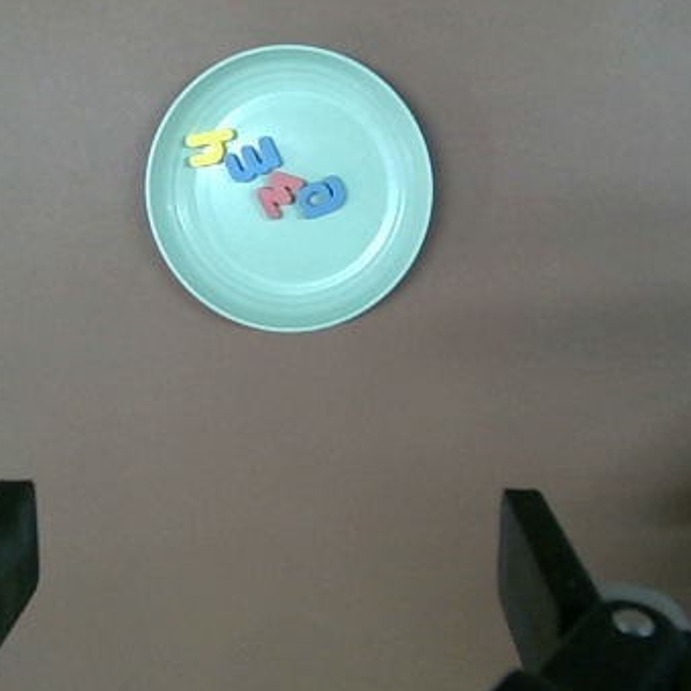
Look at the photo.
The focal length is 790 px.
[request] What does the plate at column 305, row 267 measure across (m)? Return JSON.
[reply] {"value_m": 0.198}
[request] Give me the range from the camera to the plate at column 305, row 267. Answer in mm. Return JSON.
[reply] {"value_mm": 571}
